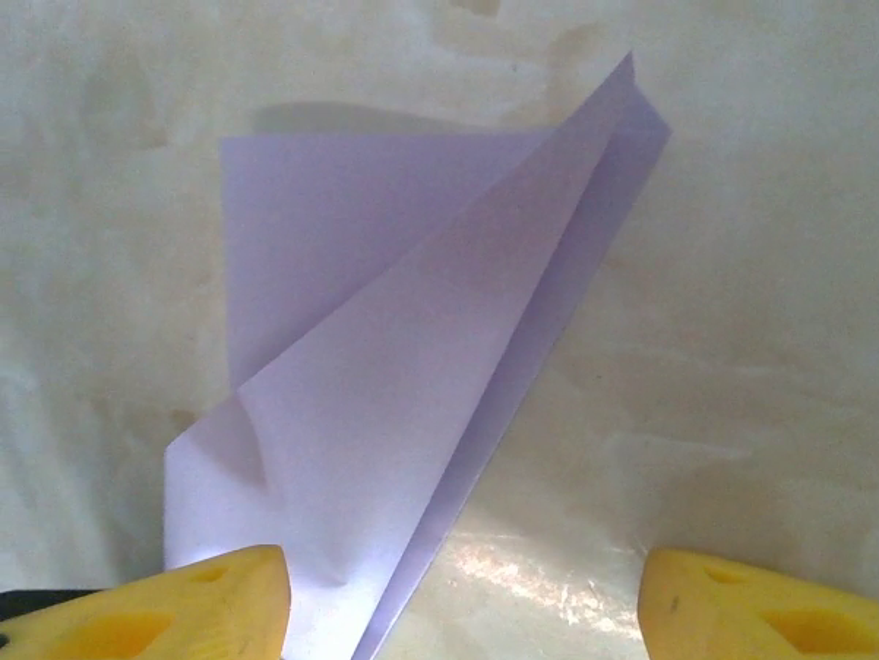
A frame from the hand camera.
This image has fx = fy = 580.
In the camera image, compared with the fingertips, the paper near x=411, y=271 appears higher.
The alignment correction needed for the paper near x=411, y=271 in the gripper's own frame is 0.4 inches to the left and 1.6 inches up.
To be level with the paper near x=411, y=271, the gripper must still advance 1.2 inches.
